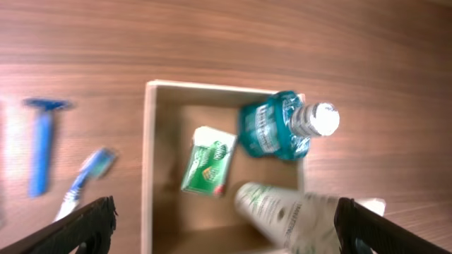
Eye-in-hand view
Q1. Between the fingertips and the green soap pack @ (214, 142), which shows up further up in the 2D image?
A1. The green soap pack @ (214, 142).

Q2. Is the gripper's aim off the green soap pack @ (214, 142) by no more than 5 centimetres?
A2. No.

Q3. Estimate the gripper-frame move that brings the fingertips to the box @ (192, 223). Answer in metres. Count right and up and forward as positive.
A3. (-0.049, -0.195, 0.162)

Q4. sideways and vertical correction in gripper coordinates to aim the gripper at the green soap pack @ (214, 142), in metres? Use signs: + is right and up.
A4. (-0.018, -0.087)

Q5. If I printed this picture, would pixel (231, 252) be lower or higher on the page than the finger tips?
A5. Lower.

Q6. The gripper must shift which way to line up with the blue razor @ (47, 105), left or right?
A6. left

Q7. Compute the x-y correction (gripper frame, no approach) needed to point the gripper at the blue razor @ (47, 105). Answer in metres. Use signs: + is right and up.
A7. (-0.221, -0.027)

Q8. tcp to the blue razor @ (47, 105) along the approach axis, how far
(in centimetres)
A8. 19.2

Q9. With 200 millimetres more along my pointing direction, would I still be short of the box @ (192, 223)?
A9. No.

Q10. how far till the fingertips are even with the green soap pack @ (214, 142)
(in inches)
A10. 8.2

